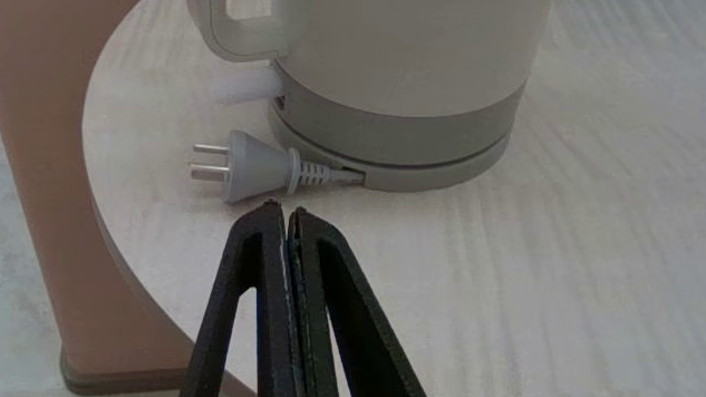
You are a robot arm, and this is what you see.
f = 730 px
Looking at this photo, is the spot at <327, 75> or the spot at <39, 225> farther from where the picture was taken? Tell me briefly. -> The spot at <39, 225> is deeper.
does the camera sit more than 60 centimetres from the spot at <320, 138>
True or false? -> false
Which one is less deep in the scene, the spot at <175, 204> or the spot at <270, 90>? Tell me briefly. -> I'd say the spot at <175, 204>.
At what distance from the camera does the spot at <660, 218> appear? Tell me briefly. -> It's 43.8 centimetres away.
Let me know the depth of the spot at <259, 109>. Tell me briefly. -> Close to 46.2 centimetres.
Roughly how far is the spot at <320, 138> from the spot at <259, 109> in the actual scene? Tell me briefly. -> It comes to 6.6 centimetres.
